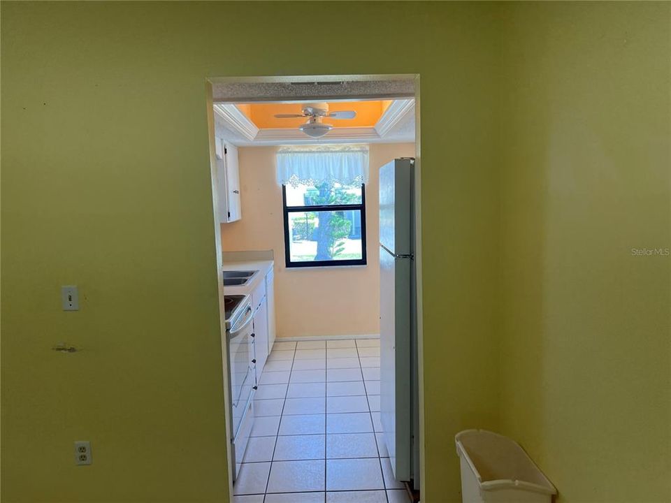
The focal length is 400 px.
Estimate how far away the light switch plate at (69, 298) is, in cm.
166.9
